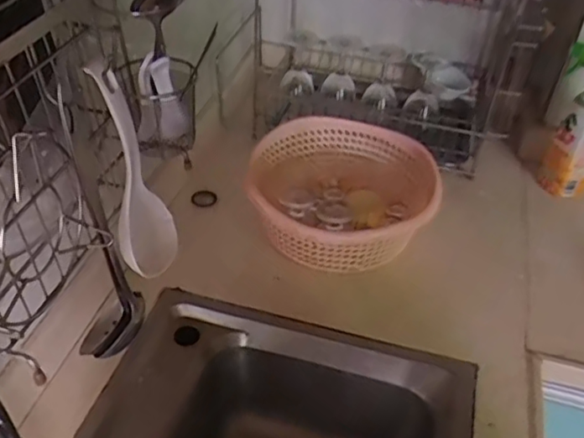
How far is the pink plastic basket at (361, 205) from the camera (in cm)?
87.5
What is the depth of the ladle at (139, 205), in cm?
49.1
